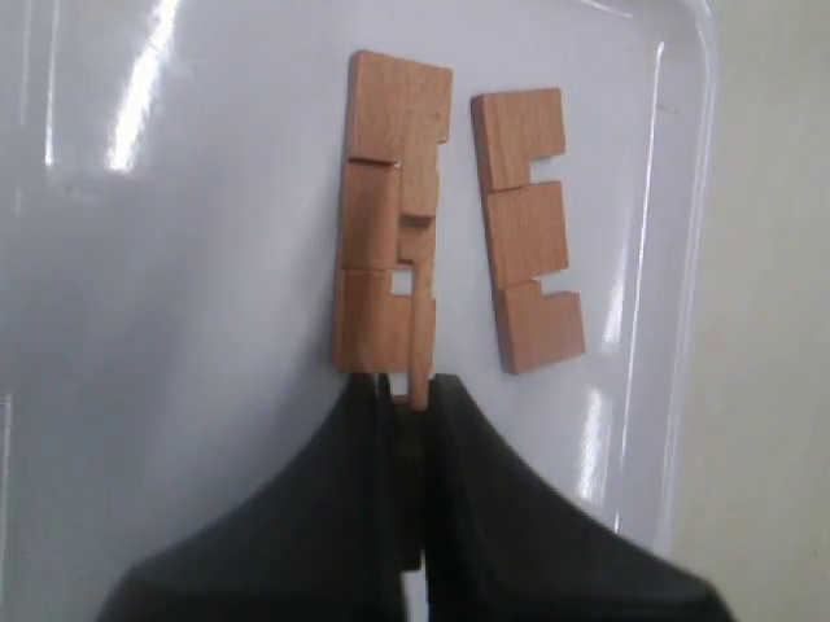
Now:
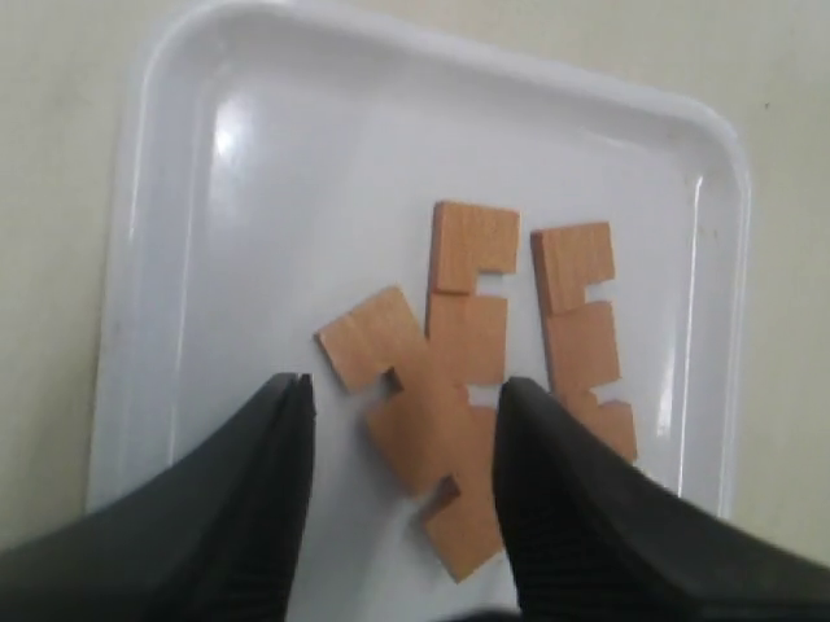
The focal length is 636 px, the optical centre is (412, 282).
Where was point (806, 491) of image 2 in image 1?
[762, 396]
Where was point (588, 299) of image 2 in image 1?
[533, 177]
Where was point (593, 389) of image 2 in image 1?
[537, 277]
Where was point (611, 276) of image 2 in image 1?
[561, 151]
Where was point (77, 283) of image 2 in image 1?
out of view
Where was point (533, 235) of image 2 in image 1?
[473, 99]
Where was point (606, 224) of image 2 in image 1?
[557, 91]
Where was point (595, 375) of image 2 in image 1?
[541, 262]
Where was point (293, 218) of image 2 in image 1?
[171, 58]
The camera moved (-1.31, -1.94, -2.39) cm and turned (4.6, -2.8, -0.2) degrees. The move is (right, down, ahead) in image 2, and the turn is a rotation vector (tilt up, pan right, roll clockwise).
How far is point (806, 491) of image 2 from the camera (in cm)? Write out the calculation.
In image 1: (762, 396)
Lens distortion: small
Corrected for the turn = (762, 396) rotated by (-4.6, 2.8, 0.2) degrees = (810, 455)
Disparity in y = 455 − 491 = -36 px
Pixels from centre = 455 − 282 = 173 px
Depth = (focal length × move down − pixels from centre × move ahead) / disparity = (636 × (-1.94) − 173 × (-2.39)) / (-36) = (-1233.84 − (-413.47)) / (-36) = -820.37 / (-36) = 22.8 cm
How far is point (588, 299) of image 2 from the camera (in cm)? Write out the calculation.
In image 1: (533, 177)
Lens distortion: small
Corrected for the turn = (533, 177) rotated by (-4.6, 2.8, 0.2) degrees = (564, 229)
Disparity in y = 229 − 299 = -70 px
Pixels from centre = 229 − 282 = -53 px
Depth = (focal length × move down − pixels from centre × move ahead) / disparity = (636 × (-1.94) − (-53) × (-2.39)) / (-70) = (-1233.84 − 126.67) / (-70) = -1360.51 / (-70) = 19.4 cm
